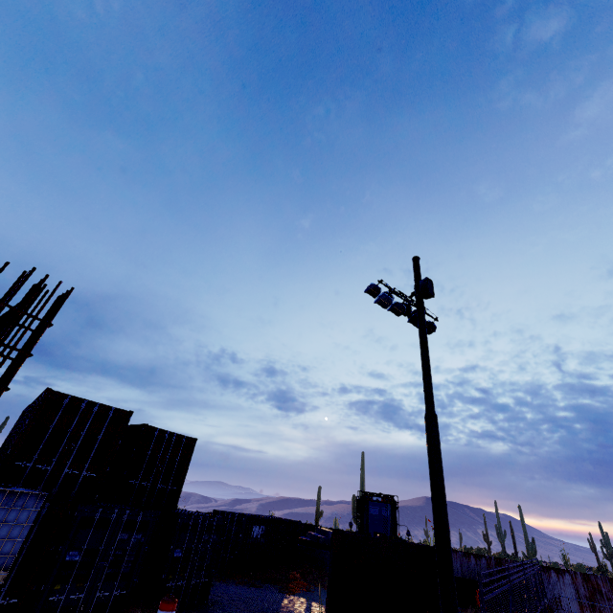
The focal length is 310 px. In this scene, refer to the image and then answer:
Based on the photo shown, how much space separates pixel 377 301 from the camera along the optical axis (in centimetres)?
993

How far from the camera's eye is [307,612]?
11641 millimetres

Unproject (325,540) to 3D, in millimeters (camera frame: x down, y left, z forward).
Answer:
(15675, -1250, 20516)

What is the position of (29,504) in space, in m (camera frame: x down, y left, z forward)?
(3.93, 5.51, 6.09)

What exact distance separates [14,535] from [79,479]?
2899 millimetres

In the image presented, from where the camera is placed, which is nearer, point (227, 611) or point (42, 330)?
point (42, 330)

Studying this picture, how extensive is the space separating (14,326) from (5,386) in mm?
988

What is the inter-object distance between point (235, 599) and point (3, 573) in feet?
31.5

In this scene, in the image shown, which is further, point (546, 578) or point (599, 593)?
point (546, 578)

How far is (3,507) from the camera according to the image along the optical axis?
5.79 metres

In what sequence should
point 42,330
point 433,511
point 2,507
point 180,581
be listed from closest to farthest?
point 42,330, point 2,507, point 433,511, point 180,581

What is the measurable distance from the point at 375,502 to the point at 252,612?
7.53 meters

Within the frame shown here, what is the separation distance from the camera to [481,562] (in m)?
18.6

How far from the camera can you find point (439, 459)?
297 inches

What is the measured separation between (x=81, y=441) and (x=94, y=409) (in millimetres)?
885

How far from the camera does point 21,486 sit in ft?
25.5

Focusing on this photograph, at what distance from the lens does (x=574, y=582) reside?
16.2m

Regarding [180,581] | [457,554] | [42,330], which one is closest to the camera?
[42,330]

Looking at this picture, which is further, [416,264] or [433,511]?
[416,264]

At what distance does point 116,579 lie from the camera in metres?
8.46

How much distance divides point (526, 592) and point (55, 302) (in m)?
15.8

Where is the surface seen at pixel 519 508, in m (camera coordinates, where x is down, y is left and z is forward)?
(25.39, -26.83, 38.59)

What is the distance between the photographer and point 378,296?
10016 millimetres
